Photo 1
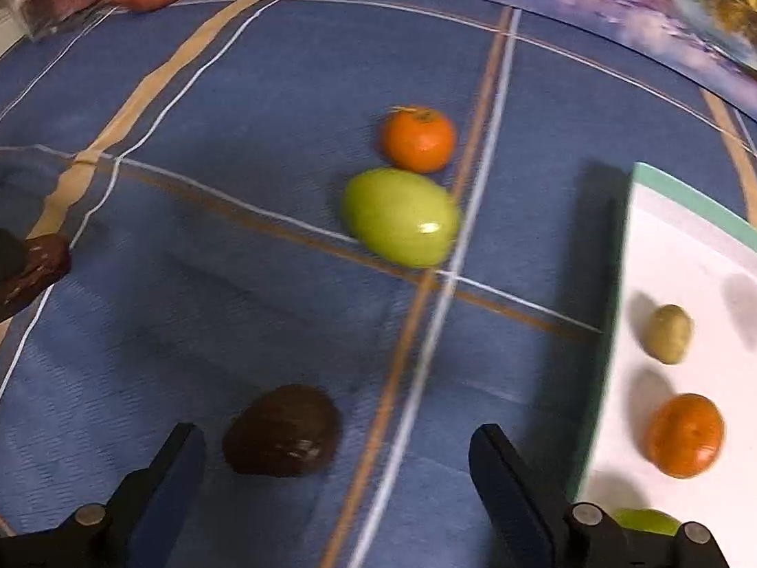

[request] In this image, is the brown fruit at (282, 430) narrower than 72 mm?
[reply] Yes.
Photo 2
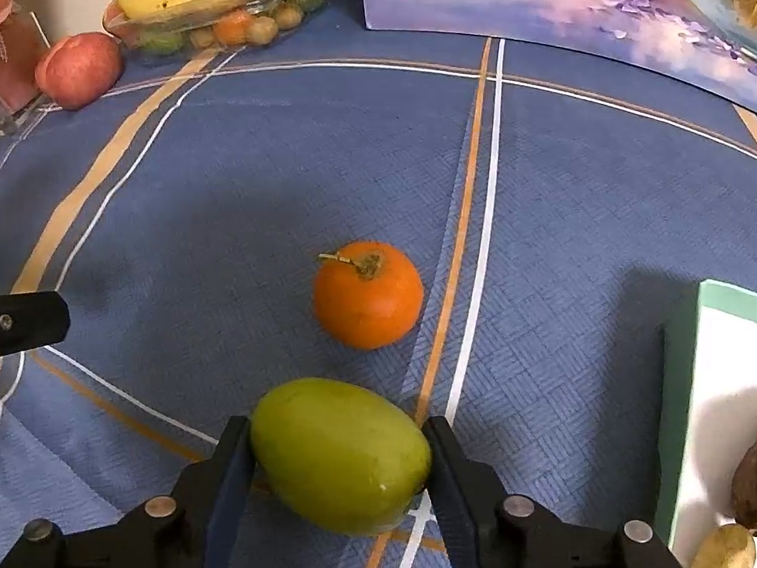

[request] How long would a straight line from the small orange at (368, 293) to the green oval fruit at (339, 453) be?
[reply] 51 mm.
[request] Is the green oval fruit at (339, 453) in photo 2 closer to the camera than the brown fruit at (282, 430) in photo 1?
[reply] Yes.
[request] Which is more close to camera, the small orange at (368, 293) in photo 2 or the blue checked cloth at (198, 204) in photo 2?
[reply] The small orange.
